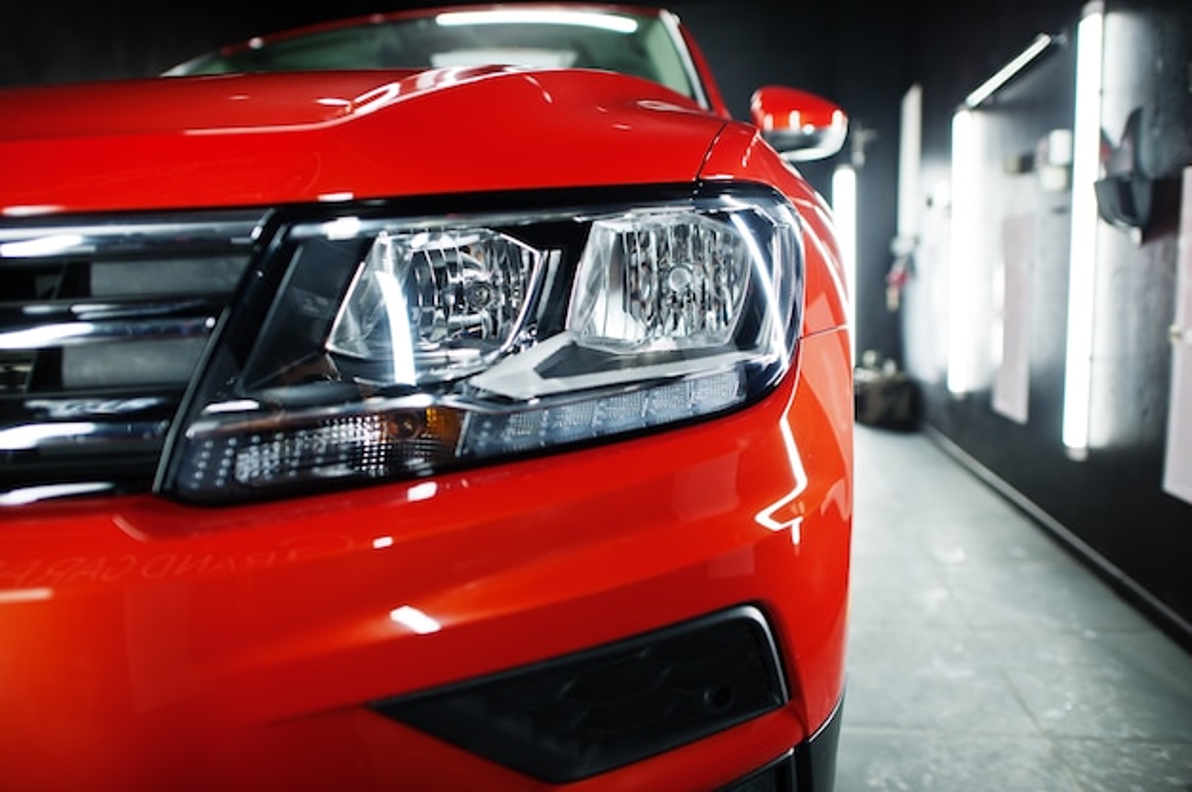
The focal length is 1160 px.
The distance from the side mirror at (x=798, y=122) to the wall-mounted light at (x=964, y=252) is 289.7 cm.
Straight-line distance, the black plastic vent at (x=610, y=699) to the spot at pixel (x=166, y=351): 57.9 cm.
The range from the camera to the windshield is 236.4 cm.
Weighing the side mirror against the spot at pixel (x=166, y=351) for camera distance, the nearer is the spot at pixel (x=166, y=351).
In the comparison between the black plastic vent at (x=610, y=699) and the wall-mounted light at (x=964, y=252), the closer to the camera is the black plastic vent.
